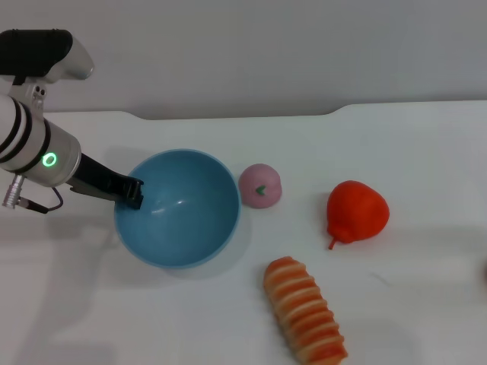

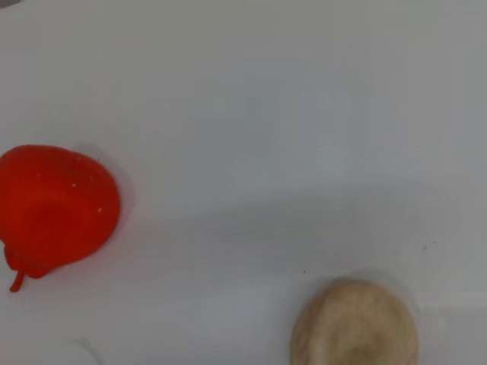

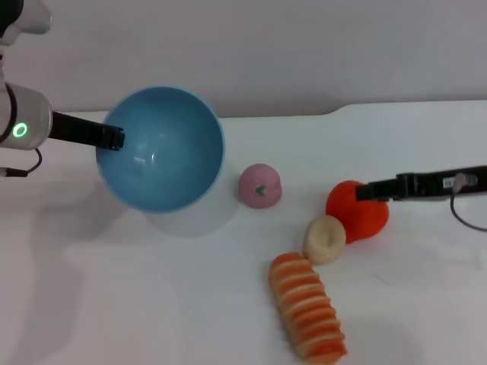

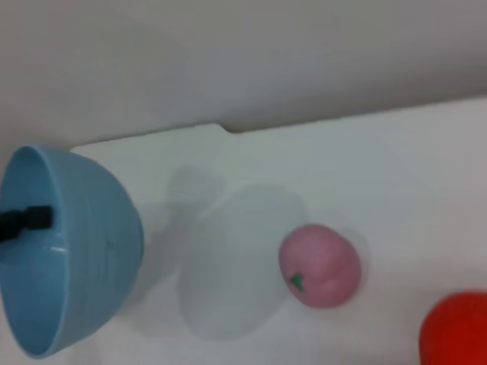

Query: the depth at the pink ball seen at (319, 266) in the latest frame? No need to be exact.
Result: 32 cm
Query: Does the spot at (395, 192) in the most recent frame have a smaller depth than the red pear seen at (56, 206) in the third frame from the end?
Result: nope
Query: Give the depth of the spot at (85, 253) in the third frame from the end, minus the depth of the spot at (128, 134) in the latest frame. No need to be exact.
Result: -39 cm
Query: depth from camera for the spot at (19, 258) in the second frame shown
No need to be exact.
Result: 31 cm
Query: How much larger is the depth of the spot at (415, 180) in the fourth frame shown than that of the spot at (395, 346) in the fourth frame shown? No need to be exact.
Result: 6 cm
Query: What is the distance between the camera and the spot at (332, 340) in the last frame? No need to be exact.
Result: 34 cm
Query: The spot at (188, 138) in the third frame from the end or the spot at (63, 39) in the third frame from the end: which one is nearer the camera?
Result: the spot at (188, 138) in the third frame from the end
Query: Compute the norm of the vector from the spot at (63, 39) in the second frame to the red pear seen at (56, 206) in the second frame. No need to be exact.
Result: 18 cm
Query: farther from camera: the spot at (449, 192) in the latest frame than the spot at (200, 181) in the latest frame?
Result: nope
